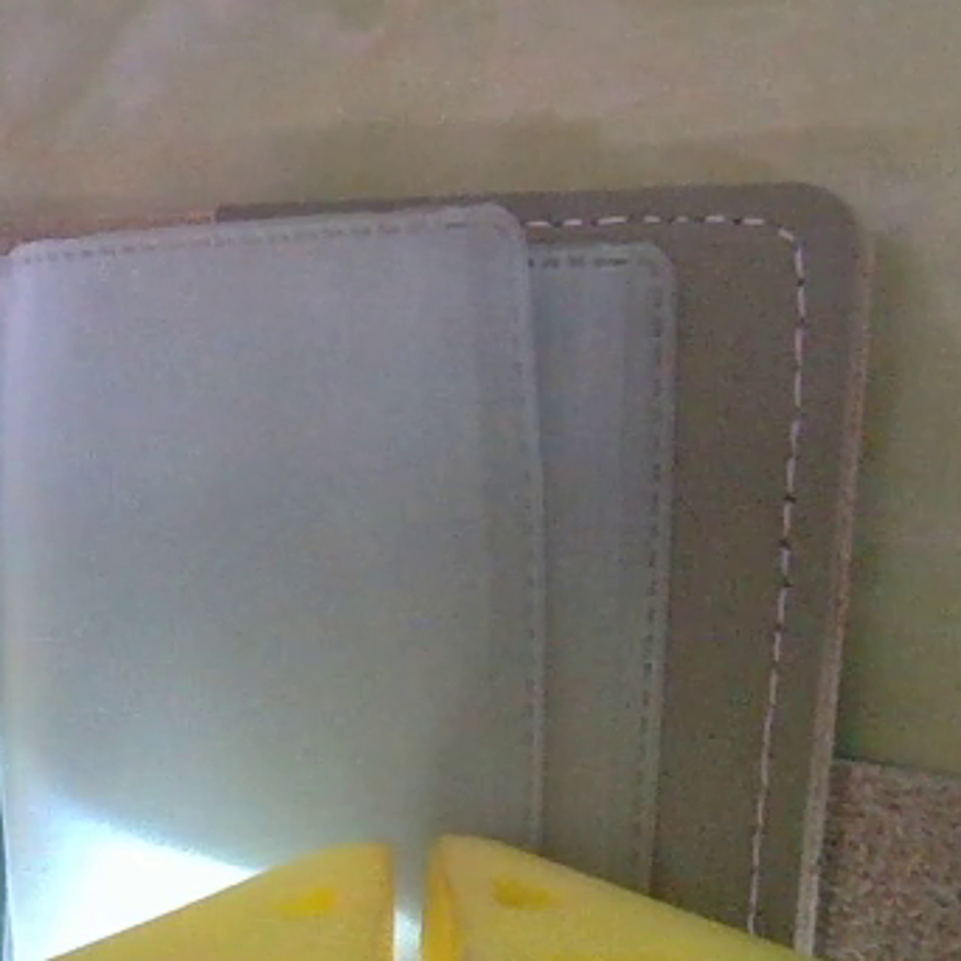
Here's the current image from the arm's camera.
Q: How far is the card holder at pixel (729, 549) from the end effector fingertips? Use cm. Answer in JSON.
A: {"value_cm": 4.0}
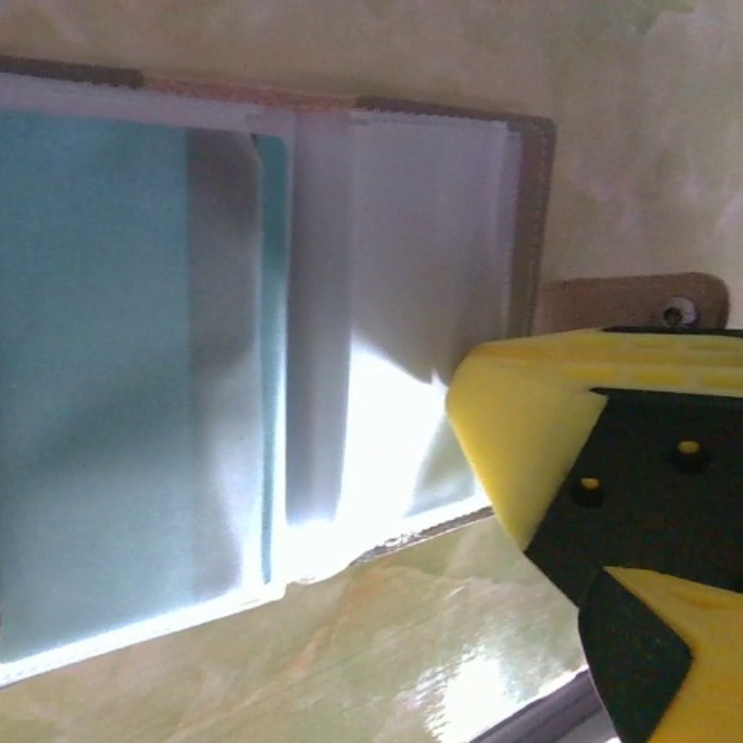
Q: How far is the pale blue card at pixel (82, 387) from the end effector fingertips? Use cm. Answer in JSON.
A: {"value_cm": 4.3}
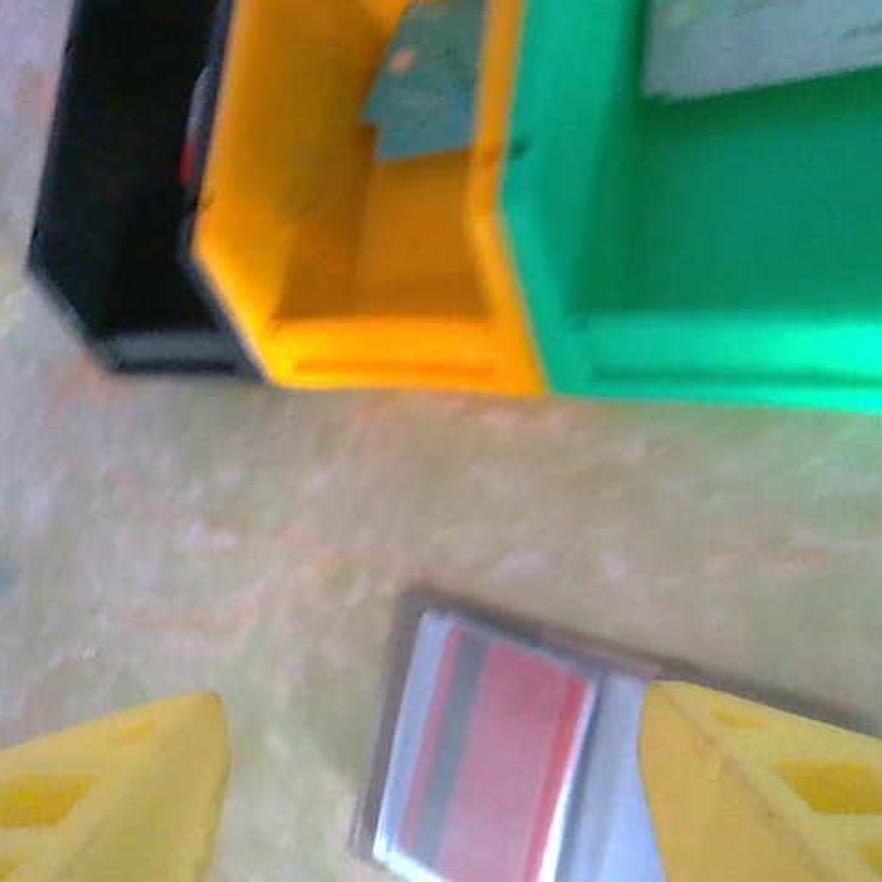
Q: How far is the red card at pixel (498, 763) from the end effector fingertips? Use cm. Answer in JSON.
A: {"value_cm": 16.7}
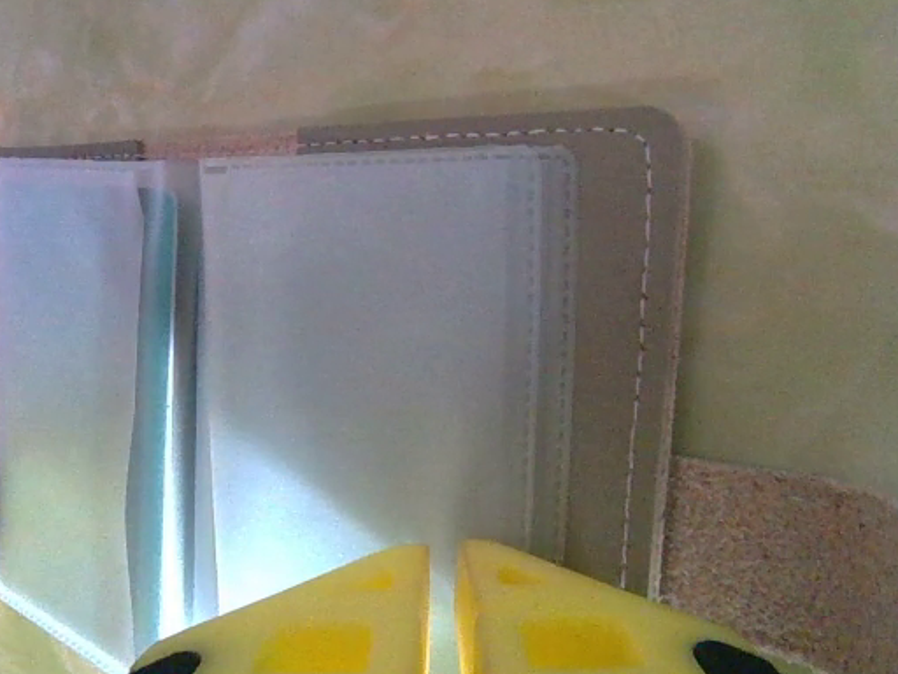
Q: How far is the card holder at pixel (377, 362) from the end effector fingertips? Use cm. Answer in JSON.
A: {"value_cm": 3.1}
